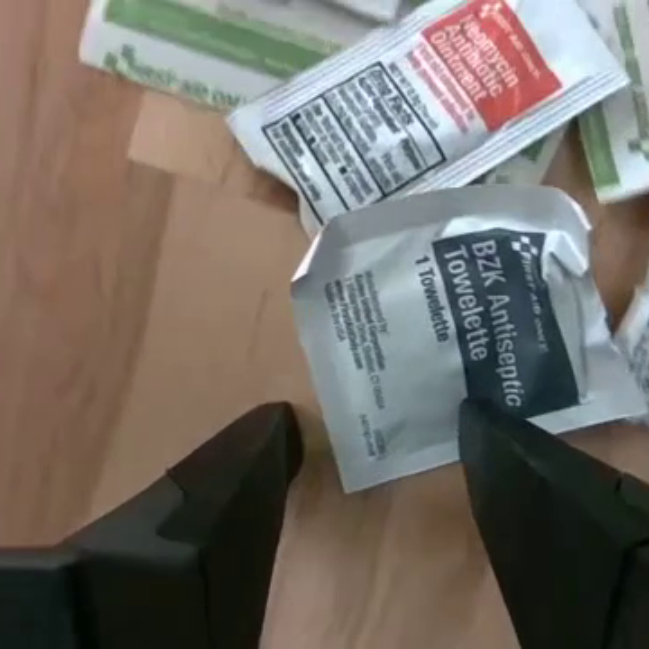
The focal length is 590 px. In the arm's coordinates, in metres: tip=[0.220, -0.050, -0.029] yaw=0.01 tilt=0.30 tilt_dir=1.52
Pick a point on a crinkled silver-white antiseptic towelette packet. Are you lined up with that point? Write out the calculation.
Crinkled silver-white antiseptic towelette packet: pixel (460, 325)
Where the gripper would land: (380, 431)
Offset right in the image ~ 0.009 m
Offset up in the image ~ 0.021 m
Image right, in the arm's axes = (cos(yaw), sin(yaw)) = (cos(0.01), sin(0.01)) = (1.000, 0.010)
Image up, in the arm's axes = (-sin(yaw), cos(yaw)) = (-0.010, 1.000)
Move = offset right * image right + offset up * image up = 0.009 * (1.000, 0.010) + 0.021 * (-0.010, 1.000) = (0.009, 0.021) m
Goal = tip + move = (0.220, -0.050) + (0.009, 0.021) = (0.229, -0.029) m
Length of the move = sqrt(0.009**2 + 0.021**2) = 0.023 m
Lined up (within 0.02 m)? 0.023 >= 0.02, so no
